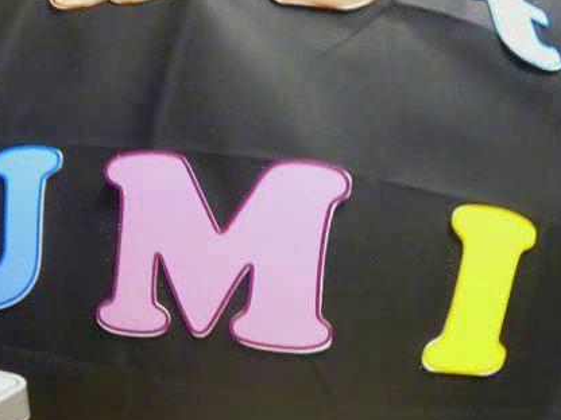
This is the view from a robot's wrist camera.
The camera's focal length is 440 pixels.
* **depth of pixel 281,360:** 62.5 cm
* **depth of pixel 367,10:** 71.0 cm
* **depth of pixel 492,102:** 69.3 cm
